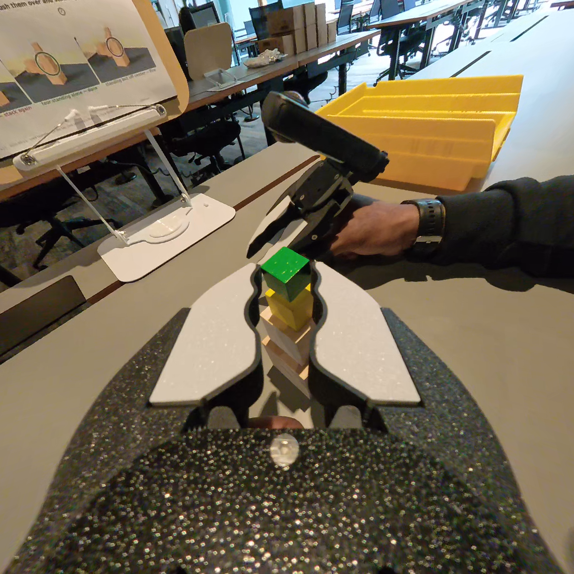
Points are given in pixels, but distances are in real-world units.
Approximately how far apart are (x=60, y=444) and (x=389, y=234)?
0.384 m

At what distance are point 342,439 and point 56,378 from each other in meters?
0.361

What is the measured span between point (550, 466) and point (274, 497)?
237 mm

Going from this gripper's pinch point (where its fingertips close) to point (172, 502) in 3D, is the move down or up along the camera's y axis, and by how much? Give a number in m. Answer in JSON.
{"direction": "down", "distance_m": 0.048}

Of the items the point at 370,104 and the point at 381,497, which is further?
the point at 370,104

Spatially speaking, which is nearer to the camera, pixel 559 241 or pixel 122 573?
pixel 122 573

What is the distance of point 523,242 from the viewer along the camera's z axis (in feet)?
0.768

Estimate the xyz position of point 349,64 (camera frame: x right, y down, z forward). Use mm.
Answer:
(1227, -4397, 4764)

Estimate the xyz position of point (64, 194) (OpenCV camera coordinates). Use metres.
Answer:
(-1.455, -0.607, 1.574)

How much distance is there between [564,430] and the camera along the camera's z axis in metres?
0.177

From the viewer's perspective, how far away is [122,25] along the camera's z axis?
1.093ft

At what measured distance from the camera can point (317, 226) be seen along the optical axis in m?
0.229

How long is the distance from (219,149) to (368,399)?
2.363 m

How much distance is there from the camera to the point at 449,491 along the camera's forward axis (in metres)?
0.045

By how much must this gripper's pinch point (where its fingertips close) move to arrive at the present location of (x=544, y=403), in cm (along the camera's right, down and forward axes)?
(20.3, 10.2, 4.6)

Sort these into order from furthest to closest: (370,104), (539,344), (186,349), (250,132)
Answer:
(250,132), (370,104), (539,344), (186,349)

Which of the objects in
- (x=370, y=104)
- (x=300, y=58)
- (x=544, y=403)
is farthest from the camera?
(x=300, y=58)

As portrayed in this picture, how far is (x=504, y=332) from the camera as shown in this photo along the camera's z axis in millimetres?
230

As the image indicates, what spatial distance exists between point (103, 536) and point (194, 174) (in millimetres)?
2709

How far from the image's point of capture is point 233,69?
1983mm

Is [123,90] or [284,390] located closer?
[284,390]

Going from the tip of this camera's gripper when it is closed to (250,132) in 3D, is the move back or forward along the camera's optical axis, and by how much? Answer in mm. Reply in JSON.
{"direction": "forward", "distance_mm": 3188}

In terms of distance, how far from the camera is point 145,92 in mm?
370

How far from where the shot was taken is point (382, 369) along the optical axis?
7.2cm

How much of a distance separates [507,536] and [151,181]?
84.02 inches

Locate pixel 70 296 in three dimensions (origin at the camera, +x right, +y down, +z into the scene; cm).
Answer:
(-33.2, 1.4, 36.9)

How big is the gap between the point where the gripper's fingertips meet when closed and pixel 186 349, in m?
0.080
